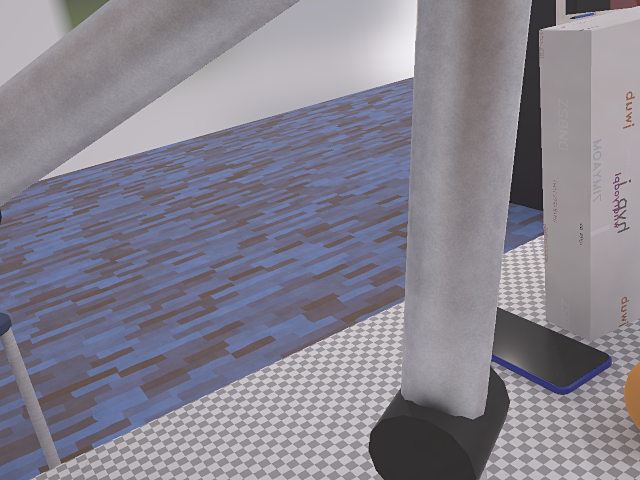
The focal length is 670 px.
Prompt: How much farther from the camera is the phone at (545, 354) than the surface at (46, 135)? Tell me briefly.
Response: 11.2 inches.

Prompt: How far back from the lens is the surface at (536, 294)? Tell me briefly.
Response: Around 29.1 inches.

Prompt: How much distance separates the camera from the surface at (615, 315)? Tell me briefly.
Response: It's roughly 25.4 inches from the lens.

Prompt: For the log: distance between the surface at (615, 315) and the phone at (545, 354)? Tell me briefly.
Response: 3.4 inches or so.

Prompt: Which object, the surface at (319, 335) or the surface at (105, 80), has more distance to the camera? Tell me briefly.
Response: The surface at (319, 335) is more distant.

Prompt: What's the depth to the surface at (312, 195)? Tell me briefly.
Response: It's about 134.4 inches away.

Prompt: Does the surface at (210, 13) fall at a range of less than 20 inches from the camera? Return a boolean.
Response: true

